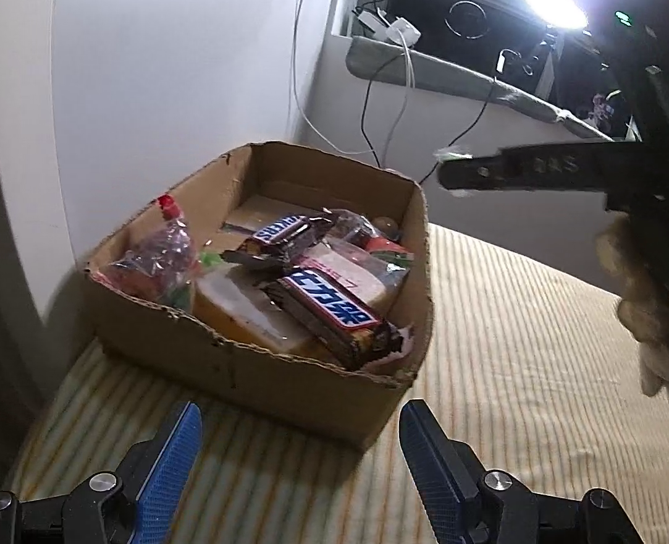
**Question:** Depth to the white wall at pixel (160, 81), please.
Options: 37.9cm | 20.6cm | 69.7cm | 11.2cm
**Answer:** 20.6cm

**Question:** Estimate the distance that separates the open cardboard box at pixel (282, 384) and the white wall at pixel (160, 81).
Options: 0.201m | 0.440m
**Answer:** 0.201m

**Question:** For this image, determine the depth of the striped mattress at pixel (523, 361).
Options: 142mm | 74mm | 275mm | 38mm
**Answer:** 275mm

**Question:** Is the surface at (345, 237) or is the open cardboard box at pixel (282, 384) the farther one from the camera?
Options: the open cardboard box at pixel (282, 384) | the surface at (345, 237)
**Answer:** the surface at (345, 237)

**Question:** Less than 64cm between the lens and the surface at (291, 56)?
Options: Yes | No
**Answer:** Yes

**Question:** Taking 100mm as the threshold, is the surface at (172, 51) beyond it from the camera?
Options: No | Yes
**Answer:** Yes

